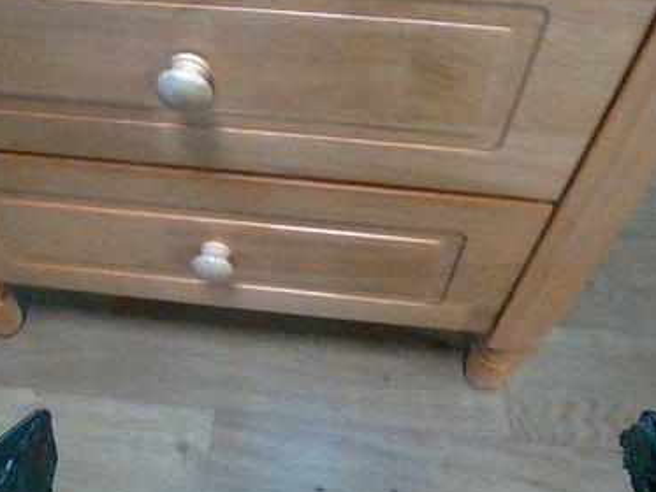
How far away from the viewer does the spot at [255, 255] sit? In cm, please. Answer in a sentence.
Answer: The photo places the spot at [255, 255] at a depth of 43.3 cm.
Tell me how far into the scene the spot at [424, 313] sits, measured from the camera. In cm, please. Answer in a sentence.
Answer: The spot at [424, 313] appears at a camera distance of 48.0 cm.
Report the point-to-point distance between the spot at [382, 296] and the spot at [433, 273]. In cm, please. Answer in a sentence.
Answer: The spot at [382, 296] and the spot at [433, 273] are 4.4 cm apart.
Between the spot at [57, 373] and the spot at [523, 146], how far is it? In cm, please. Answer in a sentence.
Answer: Measured in 3D, the distance from the spot at [523, 146] to the spot at [57, 373] is 42.1 cm.
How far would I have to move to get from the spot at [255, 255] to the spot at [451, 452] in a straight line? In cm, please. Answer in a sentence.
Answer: Measured point to point, the spot at [255, 255] and the spot at [451, 452] are 24.4 cm apart.
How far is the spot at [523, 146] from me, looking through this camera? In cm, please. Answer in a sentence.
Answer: The z-distance from the camera to the spot at [523, 146] is 33.7 cm.
